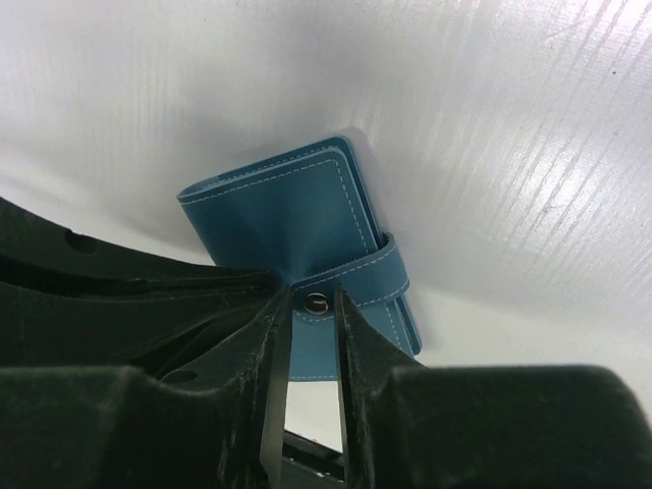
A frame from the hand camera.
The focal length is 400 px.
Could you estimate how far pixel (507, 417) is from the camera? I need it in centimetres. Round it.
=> 3 centimetres
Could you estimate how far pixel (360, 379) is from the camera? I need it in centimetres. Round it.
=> 7 centimetres
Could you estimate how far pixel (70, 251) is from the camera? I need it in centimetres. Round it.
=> 10 centimetres
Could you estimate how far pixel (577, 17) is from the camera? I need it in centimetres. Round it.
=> 11 centimetres
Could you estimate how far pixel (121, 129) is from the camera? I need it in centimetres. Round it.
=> 17 centimetres
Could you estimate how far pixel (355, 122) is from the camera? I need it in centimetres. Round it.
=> 14 centimetres
